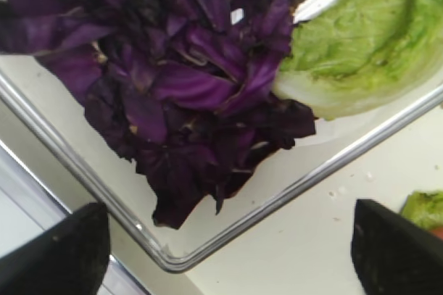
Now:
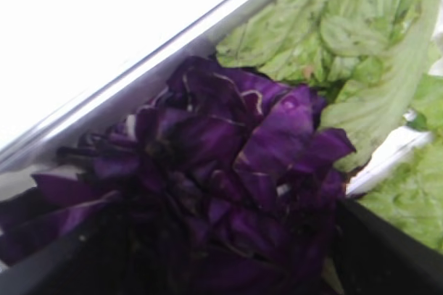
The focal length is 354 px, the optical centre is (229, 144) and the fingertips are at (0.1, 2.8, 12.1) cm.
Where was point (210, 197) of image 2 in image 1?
[167, 12]
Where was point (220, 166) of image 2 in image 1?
out of view
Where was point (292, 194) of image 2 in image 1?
[245, 21]
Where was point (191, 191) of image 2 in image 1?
[149, 2]
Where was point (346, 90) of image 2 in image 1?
out of view
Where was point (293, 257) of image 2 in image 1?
[243, 70]
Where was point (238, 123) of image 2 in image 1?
out of view
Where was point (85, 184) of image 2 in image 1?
out of view
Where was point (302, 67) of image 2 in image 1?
out of view
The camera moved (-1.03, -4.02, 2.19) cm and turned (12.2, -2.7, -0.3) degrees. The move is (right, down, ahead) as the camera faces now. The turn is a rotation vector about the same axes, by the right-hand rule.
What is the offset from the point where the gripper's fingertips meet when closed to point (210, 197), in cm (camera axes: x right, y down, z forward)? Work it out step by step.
Match in image 1: (167, 12)
Lens distortion: small
Corrected for the turn = (167, 12) rotated by (-12.2, 2.7, 0.3) degrees = (187, 93)
Disparity in y = 93 − 197 = -104 px
Pixels from centre = 93 − 144 = -51 px
Depth = (focal length × move down − pixels from centre × move ahead) / disparity = (354 × (-4.02) − (-51) × 2.19) / (-104) = (-1423.08 − (-111.69)) / (-104) = -1311.39 / (-104) = 12.6 cm
Right of the camera = (x − centre x) × depth / focal length = (210 − 229) × 12.6 / 354 = -0.7 cm
Down from the camera = (y − centre y) × depth / focal length = (197 − 144) × 12.6 / 354 = 1.9 cm
From the fingertips = (right, down, depth) − fingertips = (-0.7, 1.9, 12.6) − (0.1, 2.8, 12.1) = (-0.8, -0.9, 0.5) cm
Would the fingertips close on that exact spot? maybe
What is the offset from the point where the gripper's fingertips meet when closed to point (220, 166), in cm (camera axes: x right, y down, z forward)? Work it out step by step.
Match in image 1: out of view, so can't triangulate
Depth by eye ≈ 12.8 cm
Right of the camera = (x − centre x) × depth / focal length = (220 − 229) × 12.8 / 354 = -0.3 cm
Down from the camera = (y − centre y) × depth / focal length = (166 − 144) × 12.8 / 354 = 0.8 cm
From the fingertips = (right, down, depth) − fingertips = (-0.3, 0.8, 12.8) − (0.1, 2.8, 12.1) = (-0.4, -2.0, 0.7) cm
Would the fingertips close on that exact spot? maybe
